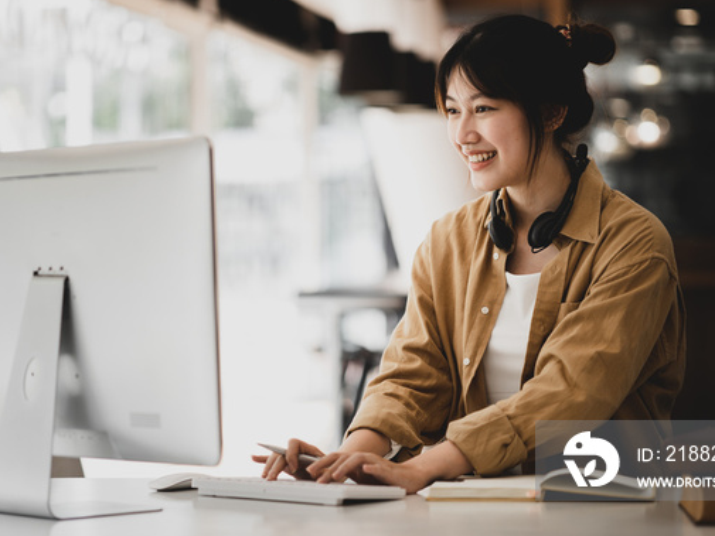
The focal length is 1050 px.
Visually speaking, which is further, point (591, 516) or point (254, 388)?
point (254, 388)

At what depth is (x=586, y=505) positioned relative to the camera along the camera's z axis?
153 cm

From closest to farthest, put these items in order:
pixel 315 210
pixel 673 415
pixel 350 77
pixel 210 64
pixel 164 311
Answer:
pixel 164 311 < pixel 673 415 < pixel 350 77 < pixel 210 64 < pixel 315 210

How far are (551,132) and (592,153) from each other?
692 centimetres

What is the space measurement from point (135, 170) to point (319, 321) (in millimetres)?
7371

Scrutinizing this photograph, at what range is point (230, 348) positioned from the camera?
26.0ft

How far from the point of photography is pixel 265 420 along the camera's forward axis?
6726mm

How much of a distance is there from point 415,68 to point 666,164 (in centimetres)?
329

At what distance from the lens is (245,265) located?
825cm

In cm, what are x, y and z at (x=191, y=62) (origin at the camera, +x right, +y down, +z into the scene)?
(-111, -138, 699)

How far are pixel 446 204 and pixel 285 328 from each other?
5.78ft

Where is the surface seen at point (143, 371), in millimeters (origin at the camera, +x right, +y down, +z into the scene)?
(-299, 144, 1457)

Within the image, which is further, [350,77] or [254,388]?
[254,388]

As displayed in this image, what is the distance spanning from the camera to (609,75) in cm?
872

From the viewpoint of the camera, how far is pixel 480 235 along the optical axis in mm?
2011

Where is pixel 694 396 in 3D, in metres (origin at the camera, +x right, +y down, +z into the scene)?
(1.05, 0.40, 3.32)

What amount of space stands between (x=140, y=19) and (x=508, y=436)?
16.6ft

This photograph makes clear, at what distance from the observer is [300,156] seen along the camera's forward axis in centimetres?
900

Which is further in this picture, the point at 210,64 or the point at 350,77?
the point at 210,64

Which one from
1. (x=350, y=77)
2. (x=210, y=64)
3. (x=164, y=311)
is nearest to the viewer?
(x=164, y=311)

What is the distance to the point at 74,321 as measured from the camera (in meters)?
1.51

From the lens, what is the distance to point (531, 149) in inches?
74.3

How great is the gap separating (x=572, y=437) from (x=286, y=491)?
466 mm
